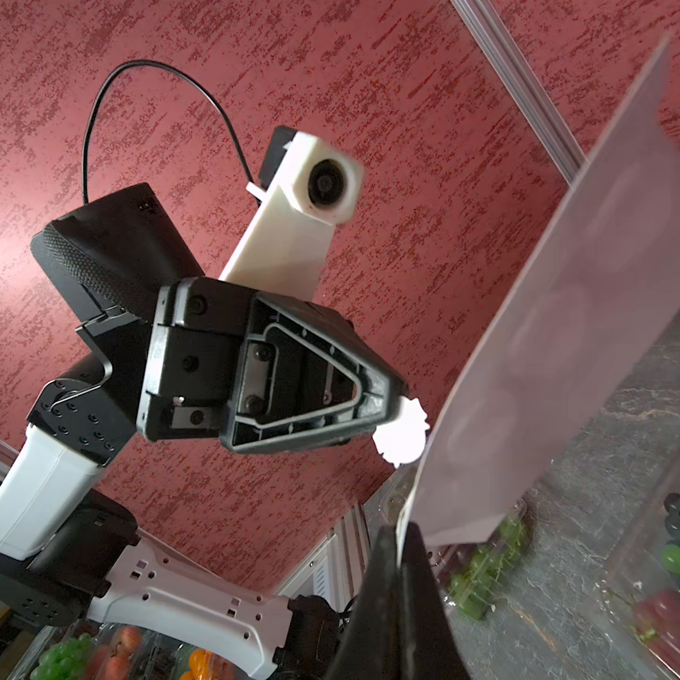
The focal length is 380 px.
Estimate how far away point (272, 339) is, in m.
0.162
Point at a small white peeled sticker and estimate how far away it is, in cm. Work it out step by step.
Pixel: (399, 437)
Opposite edges: (384, 459), (423, 410)
Size in the image = √((423 − 384)² + (459 − 410)²) = 63 px
Physical size ≈ 2.3 cm
Depth = focal length × physical size ÷ size in the image = 380 × 2.3 ÷ 63 = 13.9 cm
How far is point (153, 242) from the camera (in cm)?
21.1
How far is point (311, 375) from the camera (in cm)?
17.3
